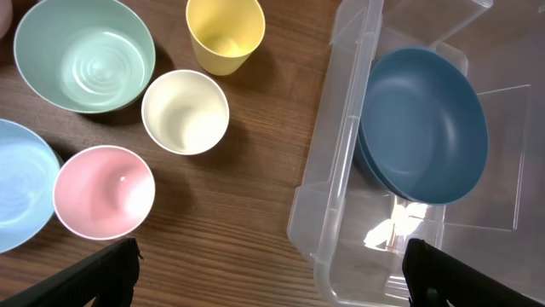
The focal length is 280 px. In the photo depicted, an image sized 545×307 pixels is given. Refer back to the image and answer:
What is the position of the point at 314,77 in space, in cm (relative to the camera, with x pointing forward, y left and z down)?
(37.9, -5.6, -10.6)

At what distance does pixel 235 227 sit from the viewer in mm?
335

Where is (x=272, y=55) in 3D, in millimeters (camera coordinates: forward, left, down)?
(365, 2, -130)

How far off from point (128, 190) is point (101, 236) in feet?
0.29

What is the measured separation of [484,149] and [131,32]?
449mm

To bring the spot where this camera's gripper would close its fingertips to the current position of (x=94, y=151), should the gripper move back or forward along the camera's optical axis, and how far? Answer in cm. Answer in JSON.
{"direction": "forward", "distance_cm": 13.5}

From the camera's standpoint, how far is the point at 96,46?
0.31 m

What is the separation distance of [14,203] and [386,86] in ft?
1.54

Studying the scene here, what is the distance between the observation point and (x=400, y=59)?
37.4 cm

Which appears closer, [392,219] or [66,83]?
[66,83]

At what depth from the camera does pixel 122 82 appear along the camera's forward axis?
0.31m

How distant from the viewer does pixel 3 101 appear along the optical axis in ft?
0.93

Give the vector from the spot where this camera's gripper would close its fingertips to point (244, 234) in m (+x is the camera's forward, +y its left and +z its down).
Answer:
(0.242, 0.034, 0.063)

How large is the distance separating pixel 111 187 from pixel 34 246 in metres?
0.09

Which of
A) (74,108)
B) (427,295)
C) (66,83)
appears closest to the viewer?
(427,295)

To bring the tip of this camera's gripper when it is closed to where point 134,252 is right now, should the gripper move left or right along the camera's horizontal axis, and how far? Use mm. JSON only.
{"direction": "left", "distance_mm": 47}

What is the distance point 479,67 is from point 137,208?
1.731 feet

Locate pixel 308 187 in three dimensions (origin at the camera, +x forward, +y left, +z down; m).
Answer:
(0.331, -0.042, 0.039)

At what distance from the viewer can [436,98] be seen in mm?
402

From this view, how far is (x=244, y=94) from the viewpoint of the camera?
351 millimetres

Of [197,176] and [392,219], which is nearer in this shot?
[197,176]

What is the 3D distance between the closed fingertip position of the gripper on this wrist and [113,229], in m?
0.21

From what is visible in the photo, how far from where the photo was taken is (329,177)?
0.25 m

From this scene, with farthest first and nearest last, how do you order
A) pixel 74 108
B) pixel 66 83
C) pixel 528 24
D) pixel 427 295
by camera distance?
pixel 528 24 > pixel 66 83 > pixel 74 108 > pixel 427 295

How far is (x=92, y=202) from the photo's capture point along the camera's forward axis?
0.27 metres

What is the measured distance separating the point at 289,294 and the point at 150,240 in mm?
180

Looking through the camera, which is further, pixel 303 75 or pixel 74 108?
pixel 303 75
